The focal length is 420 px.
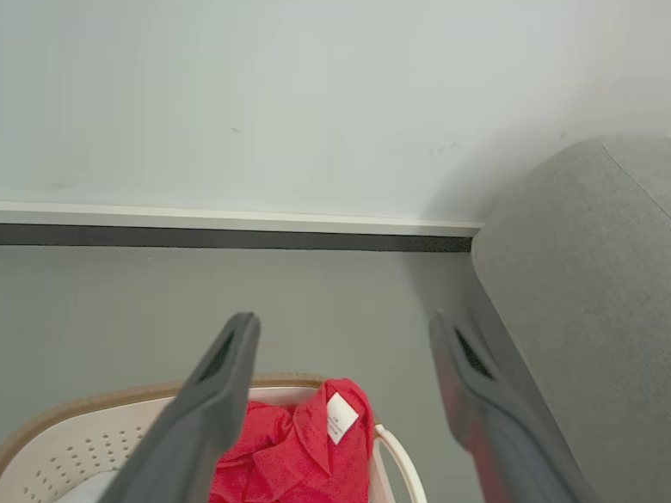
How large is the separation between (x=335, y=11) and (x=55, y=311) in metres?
0.47

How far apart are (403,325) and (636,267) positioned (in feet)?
1.06

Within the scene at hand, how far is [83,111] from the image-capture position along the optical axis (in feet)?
1.51

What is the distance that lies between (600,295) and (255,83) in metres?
0.44

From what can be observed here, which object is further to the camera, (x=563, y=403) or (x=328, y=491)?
(x=563, y=403)

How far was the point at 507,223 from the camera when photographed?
1.842 feet

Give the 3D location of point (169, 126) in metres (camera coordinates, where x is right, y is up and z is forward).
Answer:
(-0.192, 0.144, 0.497)

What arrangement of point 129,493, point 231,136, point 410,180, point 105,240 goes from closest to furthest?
1. point 129,493
2. point 231,136
3. point 105,240
4. point 410,180

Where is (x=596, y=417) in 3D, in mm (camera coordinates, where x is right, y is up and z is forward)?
(275, -174, 422)

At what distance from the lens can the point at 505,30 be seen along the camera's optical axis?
0.51 meters

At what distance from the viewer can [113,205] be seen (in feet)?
1.82

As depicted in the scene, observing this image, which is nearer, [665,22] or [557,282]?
[557,282]

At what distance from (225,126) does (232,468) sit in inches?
14.89

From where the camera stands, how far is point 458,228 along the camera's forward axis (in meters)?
0.76

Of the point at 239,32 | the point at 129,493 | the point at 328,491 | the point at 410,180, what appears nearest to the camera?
the point at 129,493

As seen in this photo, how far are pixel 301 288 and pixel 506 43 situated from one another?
41.9 cm

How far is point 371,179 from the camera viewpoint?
635mm

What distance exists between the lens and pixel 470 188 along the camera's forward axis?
0.70 m

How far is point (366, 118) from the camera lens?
1.819 feet

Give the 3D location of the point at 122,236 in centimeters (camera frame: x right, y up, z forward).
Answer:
(-29.7, 2.1, 58.8)

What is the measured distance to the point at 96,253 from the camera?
0.58 metres

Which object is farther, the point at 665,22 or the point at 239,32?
the point at 665,22

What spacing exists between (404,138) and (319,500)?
18.15 inches
